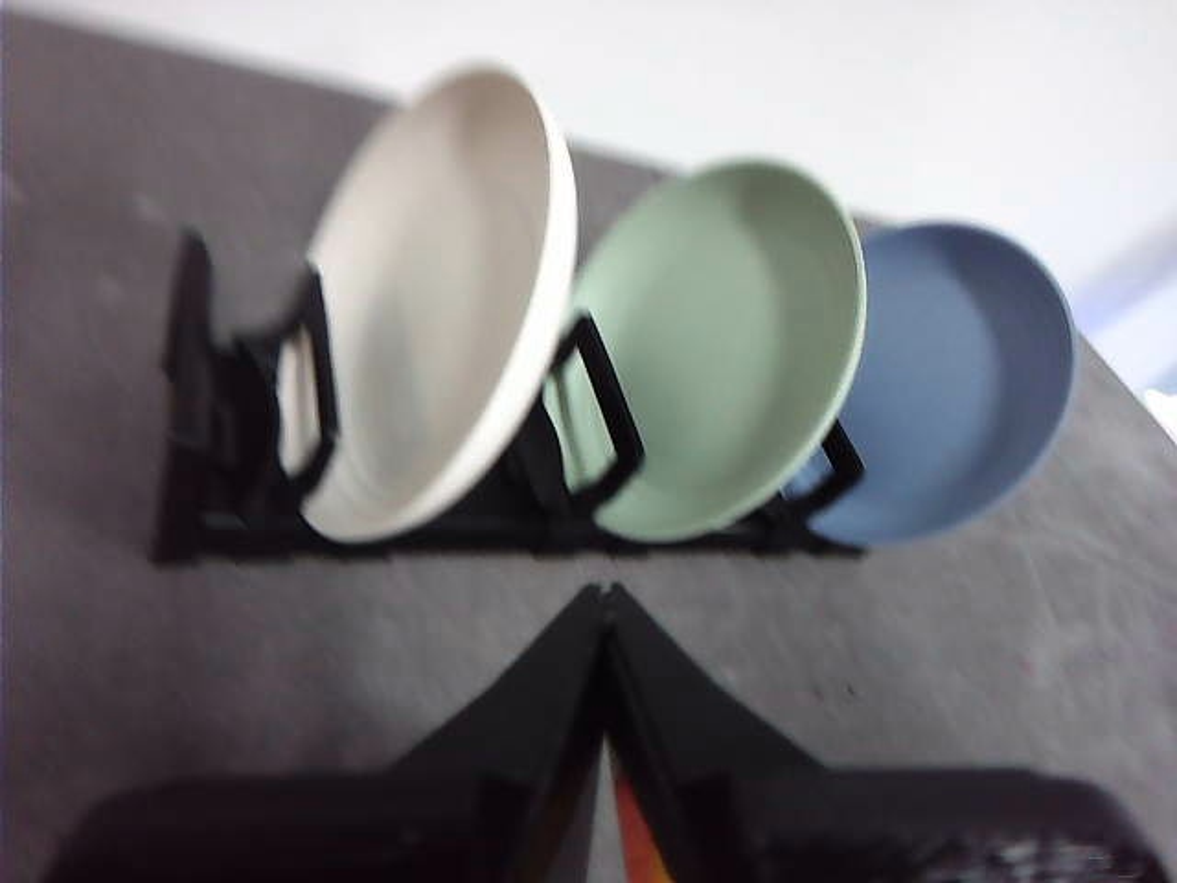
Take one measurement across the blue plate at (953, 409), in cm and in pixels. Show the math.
True size ≈ 17.7 cm
Edges: (927, 533), (984, 230)
Apparent size = sqrt((984 - 927)^2 + (533 - 230)^2) = 308 px
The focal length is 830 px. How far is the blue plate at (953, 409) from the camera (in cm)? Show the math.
Depth = focal length * true size / apparent size = 830 * 17.7 / 308 = 47.7 cm
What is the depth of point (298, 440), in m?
0.371
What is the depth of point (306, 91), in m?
0.605
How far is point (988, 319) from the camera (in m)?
0.486
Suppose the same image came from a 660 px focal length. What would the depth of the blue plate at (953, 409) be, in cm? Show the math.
Depth = focal length * true size / apparent size = 660 * 17.7 / 308 = 37.9 cm
